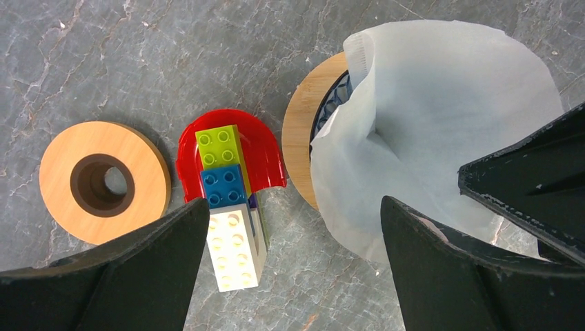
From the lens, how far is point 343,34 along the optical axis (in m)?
0.275

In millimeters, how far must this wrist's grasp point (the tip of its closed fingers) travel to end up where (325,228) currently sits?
165

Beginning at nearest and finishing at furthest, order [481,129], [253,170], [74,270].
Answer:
[74,270], [481,129], [253,170]

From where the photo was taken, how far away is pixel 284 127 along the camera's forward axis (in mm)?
196

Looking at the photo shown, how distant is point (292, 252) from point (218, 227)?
4.30 inches

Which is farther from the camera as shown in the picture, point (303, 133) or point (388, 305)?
point (388, 305)

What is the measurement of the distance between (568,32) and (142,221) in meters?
0.431

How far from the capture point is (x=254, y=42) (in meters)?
0.277

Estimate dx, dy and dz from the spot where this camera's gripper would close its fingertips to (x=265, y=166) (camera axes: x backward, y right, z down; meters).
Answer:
(-0.125, -0.027, -0.018)

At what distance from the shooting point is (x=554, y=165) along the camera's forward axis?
105 millimetres

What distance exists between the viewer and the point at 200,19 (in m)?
0.275

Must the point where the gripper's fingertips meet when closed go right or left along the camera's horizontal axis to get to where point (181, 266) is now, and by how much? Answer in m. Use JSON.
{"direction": "left", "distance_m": 0.042}

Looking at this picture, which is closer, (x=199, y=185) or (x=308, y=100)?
(x=308, y=100)

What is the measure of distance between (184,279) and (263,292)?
0.222m

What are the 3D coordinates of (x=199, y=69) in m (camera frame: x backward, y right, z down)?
(-0.282, -0.093, -0.092)

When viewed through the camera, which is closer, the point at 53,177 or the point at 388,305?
the point at 53,177

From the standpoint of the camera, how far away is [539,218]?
0.102 meters

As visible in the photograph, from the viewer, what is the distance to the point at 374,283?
1.028 feet

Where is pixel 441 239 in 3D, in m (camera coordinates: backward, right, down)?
(-0.090, 0.044, 0.022)

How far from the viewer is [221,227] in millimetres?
226

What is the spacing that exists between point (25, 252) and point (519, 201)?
0.434 m

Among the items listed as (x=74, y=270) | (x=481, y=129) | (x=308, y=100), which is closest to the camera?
(x=74, y=270)

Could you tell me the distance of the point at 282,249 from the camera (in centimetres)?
31.0

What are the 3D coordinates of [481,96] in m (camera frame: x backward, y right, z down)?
(-0.129, 0.080, -0.030)

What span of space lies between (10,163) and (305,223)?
0.307m

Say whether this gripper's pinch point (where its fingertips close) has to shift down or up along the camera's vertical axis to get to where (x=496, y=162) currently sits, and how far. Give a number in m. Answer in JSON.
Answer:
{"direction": "up", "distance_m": 0.020}

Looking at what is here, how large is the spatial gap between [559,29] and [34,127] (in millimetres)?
509
